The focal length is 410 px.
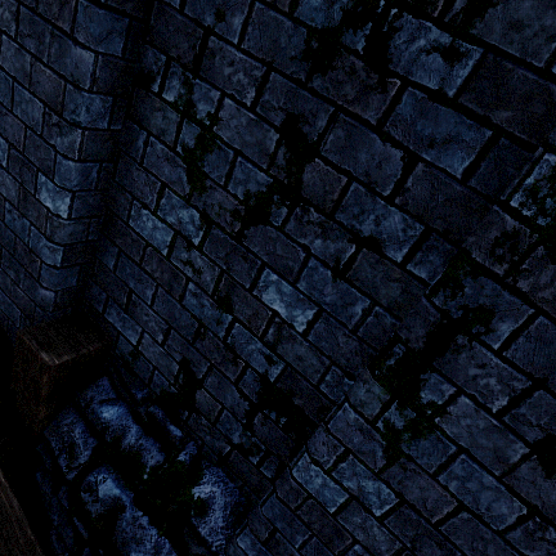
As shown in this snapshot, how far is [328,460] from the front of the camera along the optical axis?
1.78m

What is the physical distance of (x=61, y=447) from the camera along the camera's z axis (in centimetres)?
284

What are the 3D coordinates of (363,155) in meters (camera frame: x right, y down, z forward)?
(0.35, -0.49, 1.73)

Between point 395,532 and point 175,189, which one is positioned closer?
point 395,532

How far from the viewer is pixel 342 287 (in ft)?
6.21

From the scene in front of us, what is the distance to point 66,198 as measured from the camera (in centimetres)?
243

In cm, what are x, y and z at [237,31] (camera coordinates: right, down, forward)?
(-18, -107, 192)

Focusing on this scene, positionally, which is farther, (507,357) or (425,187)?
(425,187)

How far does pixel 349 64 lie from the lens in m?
1.69

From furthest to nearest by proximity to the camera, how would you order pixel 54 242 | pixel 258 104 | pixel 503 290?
1. pixel 54 242
2. pixel 258 104
3. pixel 503 290

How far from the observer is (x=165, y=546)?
243 cm

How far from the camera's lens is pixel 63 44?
6.91 feet

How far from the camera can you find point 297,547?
2.00 metres

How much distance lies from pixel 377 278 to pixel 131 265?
63.6 inches

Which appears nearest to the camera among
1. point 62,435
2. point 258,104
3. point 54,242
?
point 258,104

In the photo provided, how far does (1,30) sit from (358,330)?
2.48m

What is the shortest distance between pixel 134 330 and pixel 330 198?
5.54 feet

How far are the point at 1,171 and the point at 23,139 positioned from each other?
14.5 inches

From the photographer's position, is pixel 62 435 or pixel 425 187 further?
pixel 62 435

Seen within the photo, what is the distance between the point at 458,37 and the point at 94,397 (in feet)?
9.41

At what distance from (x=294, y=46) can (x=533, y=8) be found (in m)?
0.85

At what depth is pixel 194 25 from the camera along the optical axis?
2.03m

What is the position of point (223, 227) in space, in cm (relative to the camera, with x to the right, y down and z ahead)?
(-29, -25, 219)
